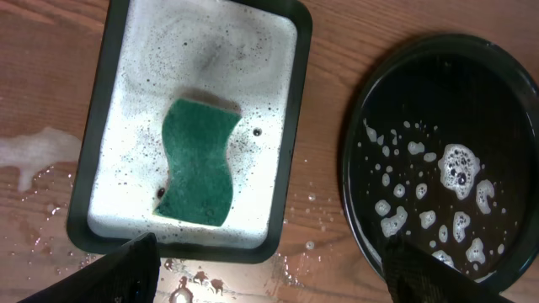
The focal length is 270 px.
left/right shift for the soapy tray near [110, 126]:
6.0 inches left
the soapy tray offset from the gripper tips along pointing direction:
6.7 inches
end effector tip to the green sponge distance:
7.0 inches
